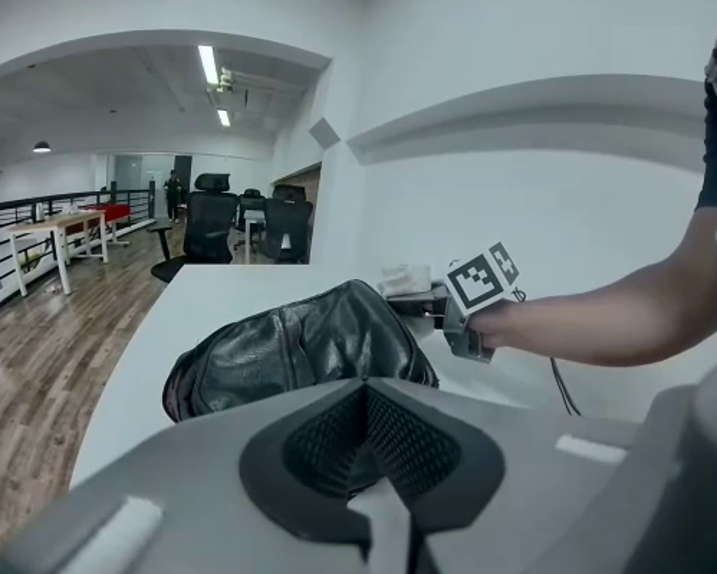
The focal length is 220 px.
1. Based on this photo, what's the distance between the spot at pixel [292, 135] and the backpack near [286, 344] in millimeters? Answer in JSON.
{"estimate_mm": 4180}
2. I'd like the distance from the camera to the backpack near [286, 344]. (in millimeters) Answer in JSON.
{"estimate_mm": 313}
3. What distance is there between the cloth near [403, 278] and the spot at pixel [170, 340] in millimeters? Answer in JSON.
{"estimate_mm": 434}
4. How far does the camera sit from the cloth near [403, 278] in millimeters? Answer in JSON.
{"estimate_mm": 334}
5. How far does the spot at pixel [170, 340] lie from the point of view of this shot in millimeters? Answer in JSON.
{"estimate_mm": 329}
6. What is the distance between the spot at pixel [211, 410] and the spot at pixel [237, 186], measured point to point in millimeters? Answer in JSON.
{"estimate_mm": 6023}
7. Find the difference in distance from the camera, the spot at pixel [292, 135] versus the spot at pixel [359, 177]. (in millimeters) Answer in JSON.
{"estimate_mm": 1793}
